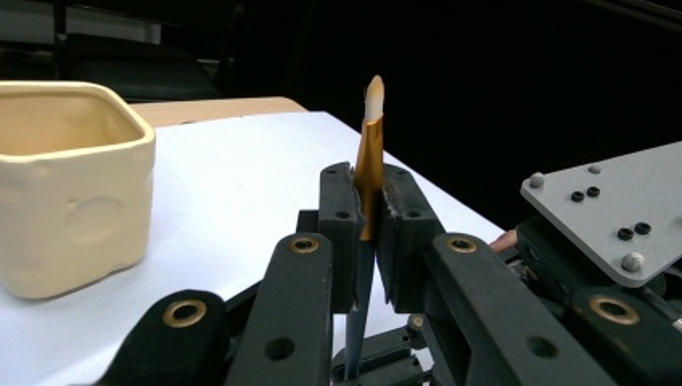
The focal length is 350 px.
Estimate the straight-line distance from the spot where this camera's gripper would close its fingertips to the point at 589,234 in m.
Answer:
0.081

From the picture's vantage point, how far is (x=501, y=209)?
1.009 m

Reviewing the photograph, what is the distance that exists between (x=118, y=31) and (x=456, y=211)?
1.588 meters

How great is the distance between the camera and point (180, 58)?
1.181 metres

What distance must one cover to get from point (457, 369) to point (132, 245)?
0.783ft

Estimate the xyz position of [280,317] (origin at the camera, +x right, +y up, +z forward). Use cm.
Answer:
(-0.9, -2.0, 5.5)

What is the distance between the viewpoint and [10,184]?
163 mm

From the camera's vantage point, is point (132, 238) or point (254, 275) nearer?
point (132, 238)

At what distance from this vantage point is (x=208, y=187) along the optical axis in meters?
0.361

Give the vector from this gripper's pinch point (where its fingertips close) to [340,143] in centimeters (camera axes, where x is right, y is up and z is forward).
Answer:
(-1.1, 8.0, 44.5)

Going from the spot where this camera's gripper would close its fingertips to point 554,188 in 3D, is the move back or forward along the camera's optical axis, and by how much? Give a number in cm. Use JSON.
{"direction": "forward", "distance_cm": 2.8}

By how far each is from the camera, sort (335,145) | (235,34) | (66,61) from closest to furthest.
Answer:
(335,145), (66,61), (235,34)

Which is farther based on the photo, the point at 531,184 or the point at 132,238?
the point at 132,238

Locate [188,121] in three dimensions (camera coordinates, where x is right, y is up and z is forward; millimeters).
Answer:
(-214, 101, 490)

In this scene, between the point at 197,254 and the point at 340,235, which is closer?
the point at 340,235

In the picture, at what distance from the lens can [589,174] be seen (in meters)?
0.142

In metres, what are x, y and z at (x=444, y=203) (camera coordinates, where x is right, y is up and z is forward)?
(0.153, -0.015, 0.515)

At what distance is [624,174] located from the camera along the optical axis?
0.459ft

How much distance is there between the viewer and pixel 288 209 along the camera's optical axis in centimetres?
37.7

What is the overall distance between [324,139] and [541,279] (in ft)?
1.402

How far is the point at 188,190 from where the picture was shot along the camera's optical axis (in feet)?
1.140

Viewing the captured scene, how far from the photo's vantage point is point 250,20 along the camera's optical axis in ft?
3.303

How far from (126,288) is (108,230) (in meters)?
0.052

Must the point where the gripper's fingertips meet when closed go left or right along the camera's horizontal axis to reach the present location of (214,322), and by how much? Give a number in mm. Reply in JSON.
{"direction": "left", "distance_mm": 30}

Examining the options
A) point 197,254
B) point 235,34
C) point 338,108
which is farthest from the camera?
point 338,108

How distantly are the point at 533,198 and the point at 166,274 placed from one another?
251 millimetres

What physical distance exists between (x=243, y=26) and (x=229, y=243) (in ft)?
2.967
